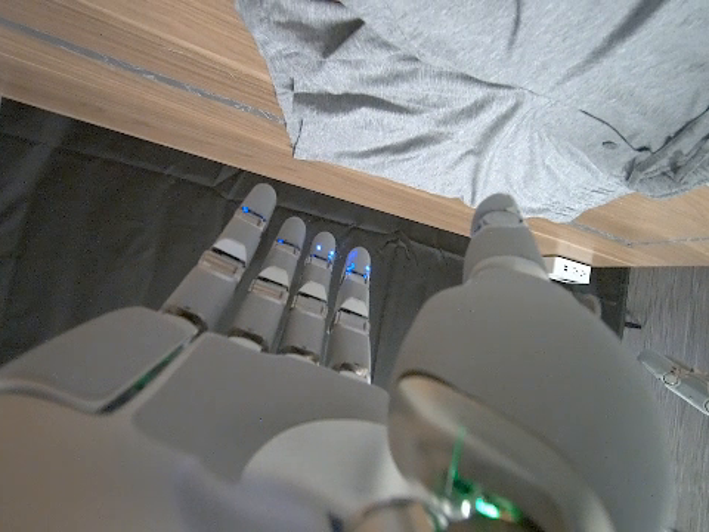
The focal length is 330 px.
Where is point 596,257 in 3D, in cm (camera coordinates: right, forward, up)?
(60.5, 88.2, 1.8)

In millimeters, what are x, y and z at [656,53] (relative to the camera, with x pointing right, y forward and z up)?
(205, 246, 134)

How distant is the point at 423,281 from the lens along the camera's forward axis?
2.688ft

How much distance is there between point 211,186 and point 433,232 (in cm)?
52.5

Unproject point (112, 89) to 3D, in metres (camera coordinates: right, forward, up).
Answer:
(-0.325, 0.419, 0.219)

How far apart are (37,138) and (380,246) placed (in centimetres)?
66.9

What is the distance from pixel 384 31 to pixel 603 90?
18.5 centimetres

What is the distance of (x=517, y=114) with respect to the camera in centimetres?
33.1

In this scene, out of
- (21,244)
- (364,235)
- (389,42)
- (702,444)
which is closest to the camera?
(389,42)

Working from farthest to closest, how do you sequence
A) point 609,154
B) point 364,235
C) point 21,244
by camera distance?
1. point 364,235
2. point 21,244
3. point 609,154

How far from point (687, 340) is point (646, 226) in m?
1.66

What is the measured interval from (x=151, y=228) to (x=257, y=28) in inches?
17.92

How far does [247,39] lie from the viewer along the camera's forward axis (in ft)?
0.98

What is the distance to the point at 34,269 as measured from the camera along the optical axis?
51.2 cm

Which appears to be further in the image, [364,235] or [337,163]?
[364,235]

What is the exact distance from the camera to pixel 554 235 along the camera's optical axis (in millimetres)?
746

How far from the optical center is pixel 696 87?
0.27 m

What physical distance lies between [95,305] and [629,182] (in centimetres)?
78.1

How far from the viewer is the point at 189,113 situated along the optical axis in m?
0.45

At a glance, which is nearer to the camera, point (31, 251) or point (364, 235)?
point (31, 251)

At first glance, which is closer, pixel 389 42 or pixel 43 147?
pixel 389 42

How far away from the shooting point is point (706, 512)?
1606 mm

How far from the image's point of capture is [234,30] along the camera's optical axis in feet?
0.95
